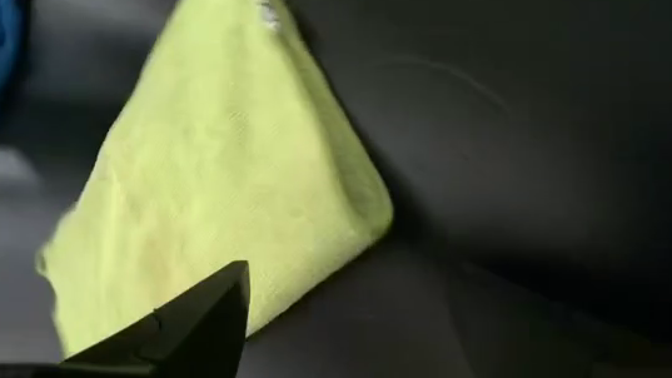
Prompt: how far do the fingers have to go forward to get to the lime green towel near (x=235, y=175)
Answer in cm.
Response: 7.7 centimeters more.

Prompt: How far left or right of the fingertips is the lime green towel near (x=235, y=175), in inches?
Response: It comes to 1.7 inches to the left.

